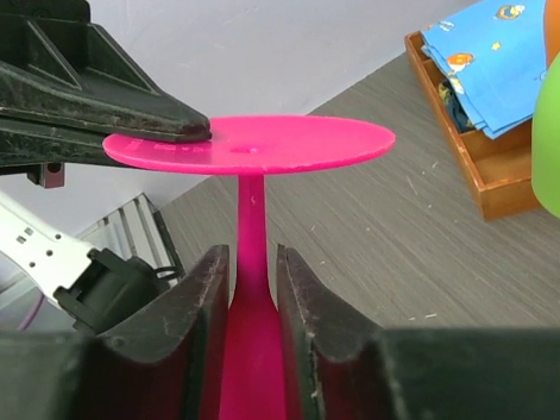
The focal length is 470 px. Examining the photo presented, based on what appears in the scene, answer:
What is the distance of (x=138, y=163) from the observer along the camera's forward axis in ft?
0.365

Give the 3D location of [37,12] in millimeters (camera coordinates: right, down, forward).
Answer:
(-85, -70, 158)

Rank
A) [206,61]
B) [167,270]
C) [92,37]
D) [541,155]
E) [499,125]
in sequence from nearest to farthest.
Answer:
[92,37] < [541,155] < [499,125] < [167,270] < [206,61]

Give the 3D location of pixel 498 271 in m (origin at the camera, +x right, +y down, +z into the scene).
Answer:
(0.207, 0.058, 0.451)

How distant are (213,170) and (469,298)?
396 mm

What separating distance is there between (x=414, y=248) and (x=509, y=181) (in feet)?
0.374

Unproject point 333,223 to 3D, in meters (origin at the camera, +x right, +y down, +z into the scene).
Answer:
(0.064, 0.016, 0.572)

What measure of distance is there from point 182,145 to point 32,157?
0.045m

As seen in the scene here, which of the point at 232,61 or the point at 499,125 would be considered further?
the point at 232,61

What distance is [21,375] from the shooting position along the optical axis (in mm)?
32

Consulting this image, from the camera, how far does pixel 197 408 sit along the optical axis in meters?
0.081

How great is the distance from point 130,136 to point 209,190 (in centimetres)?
58.5

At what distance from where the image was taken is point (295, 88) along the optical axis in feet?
2.554

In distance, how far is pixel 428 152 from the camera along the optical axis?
0.591m

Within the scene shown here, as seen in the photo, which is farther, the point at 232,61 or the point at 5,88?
the point at 232,61

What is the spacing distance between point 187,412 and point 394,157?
0.569m

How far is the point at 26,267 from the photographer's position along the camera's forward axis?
0.420m

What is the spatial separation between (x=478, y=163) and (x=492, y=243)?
0.358 feet

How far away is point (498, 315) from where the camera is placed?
423 millimetres

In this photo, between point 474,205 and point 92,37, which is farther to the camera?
point 474,205

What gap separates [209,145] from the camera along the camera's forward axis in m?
0.129

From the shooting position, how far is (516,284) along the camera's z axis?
435mm

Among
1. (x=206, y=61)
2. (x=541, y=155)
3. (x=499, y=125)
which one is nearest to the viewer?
(x=541, y=155)
